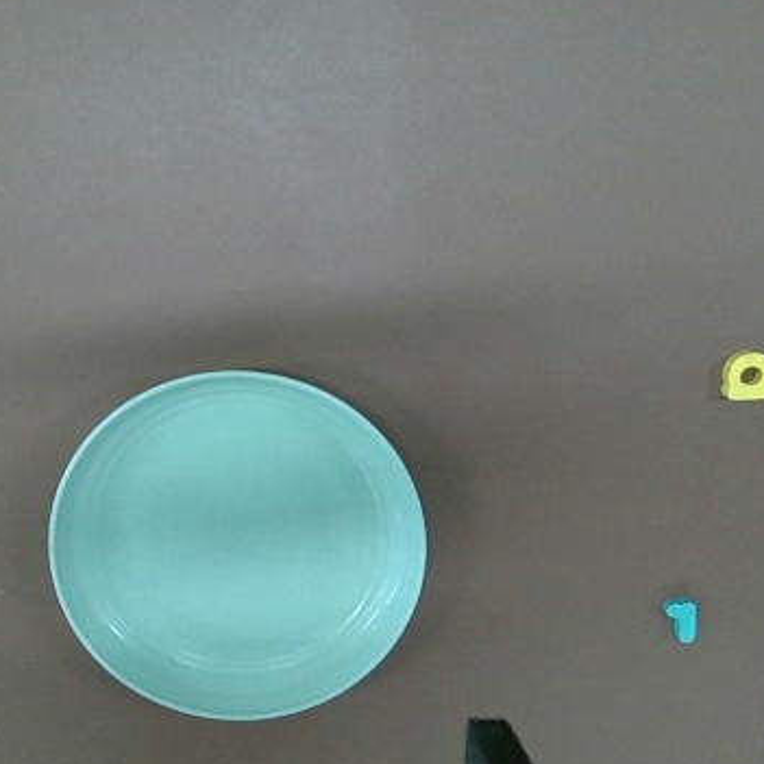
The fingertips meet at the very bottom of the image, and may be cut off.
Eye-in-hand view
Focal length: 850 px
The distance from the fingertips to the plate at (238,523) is 0.30 metres.
